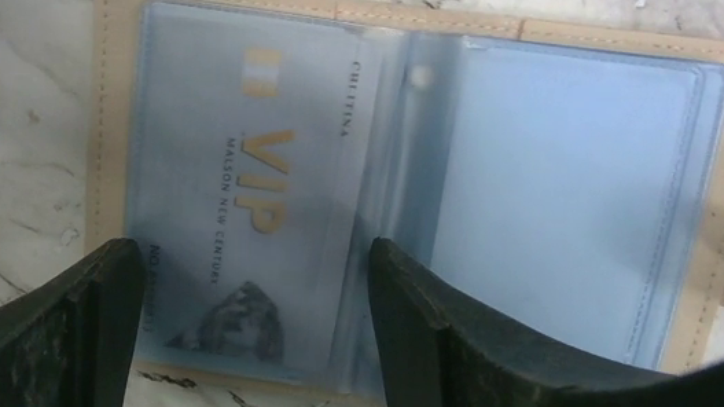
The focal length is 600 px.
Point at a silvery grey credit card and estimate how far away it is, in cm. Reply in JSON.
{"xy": [256, 83], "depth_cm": 14.9}
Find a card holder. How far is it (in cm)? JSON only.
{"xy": [535, 146], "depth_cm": 14.4}
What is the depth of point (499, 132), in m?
0.14
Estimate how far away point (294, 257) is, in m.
0.16
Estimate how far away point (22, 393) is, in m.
0.08
